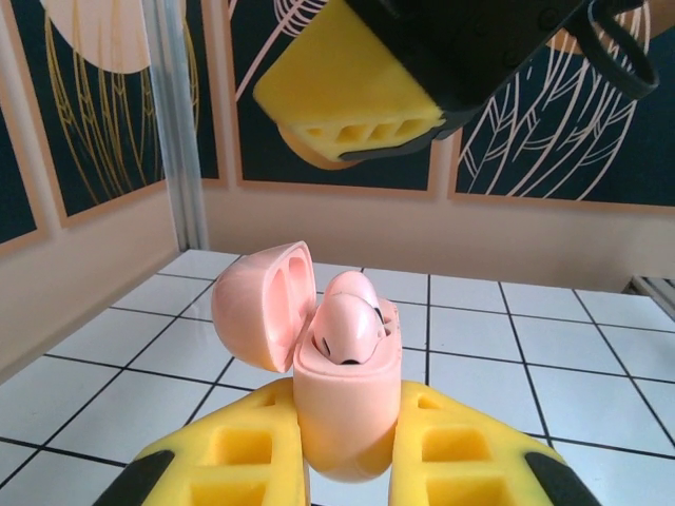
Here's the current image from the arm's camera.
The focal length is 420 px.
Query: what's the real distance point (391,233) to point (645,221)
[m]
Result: 0.369 m
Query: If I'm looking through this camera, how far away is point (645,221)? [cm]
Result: 59.9 cm
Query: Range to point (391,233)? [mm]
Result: 685 mm
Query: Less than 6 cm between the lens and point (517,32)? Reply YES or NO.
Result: NO
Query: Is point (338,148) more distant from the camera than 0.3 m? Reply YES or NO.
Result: NO
